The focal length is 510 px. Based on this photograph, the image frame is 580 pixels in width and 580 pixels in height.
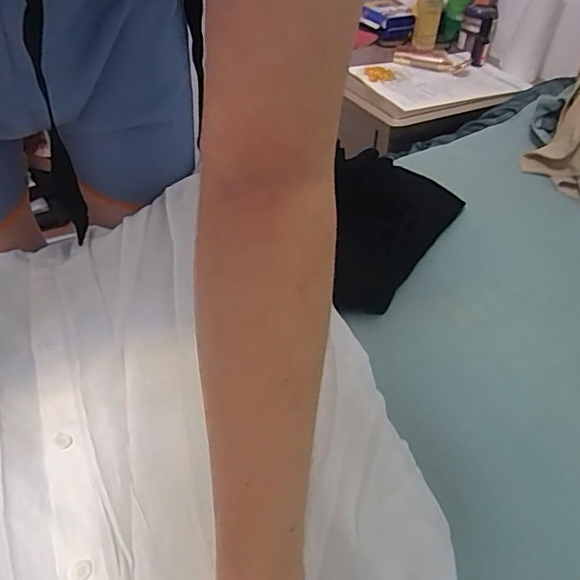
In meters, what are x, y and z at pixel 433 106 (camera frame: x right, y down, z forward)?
(0.258, -0.327, 0.894)

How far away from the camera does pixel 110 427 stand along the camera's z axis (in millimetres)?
379

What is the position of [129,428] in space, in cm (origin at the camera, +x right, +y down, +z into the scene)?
(-11.8, 10.2, 38.6)

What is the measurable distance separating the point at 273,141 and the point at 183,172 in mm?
370

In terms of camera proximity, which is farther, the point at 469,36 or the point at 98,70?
the point at 469,36

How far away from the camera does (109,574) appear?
31.1 centimetres

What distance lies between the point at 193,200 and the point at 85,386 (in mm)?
216

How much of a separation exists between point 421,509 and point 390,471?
0.101 feet

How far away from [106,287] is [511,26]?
0.949 m

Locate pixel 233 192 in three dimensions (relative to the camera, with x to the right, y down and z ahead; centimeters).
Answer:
(-2.7, -4.8, 25.5)

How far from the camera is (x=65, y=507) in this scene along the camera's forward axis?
340 mm

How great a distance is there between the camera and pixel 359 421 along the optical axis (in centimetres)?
36.6

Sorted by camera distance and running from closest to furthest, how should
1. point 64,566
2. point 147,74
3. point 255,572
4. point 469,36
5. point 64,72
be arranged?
point 255,572
point 64,566
point 64,72
point 147,74
point 469,36

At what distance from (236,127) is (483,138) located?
2.038ft

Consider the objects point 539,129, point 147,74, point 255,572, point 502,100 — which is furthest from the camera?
point 502,100

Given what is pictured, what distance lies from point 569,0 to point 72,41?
89.1 centimetres

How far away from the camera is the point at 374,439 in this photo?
0.362 m

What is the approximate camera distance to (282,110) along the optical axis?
8.97 inches

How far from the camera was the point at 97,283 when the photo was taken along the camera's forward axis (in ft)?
1.567

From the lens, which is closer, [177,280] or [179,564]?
[179,564]

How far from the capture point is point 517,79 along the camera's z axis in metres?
0.980

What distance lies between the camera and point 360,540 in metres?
0.313

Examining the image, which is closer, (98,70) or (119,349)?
(119,349)
